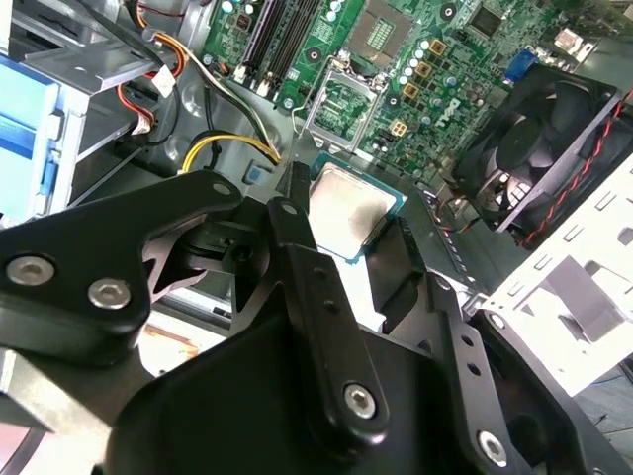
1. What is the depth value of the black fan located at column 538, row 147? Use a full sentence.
The camera is separated from the black fan located at column 538, row 147 by 22.9 cm.
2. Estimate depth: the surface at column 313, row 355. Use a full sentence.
The z-distance from the camera to the surface at column 313, row 355 is 6.7 cm.
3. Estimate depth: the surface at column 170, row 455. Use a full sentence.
The camera sees the surface at column 170, row 455 at a depth of 5.1 cm.
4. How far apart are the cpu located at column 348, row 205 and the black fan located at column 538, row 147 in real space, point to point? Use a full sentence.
Measured in 3D, the distance from the cpu located at column 348, row 205 to the black fan located at column 538, row 147 is 15.0 cm.
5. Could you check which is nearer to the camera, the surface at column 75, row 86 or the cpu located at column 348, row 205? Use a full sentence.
Of the surface at column 75, row 86 and the cpu located at column 348, row 205, the one in front from the camera's view is the cpu located at column 348, row 205.
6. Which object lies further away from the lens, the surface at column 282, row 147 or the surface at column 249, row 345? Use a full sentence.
Checking the surface at column 282, row 147 against the surface at column 249, row 345, the farther from the camera turns out to be the surface at column 282, row 147.
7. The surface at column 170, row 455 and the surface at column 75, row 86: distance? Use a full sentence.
The estimated distance from the surface at column 75, row 86 to the surface at column 170, row 455 is 19.7 cm.
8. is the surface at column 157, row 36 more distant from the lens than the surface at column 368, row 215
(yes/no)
Yes.
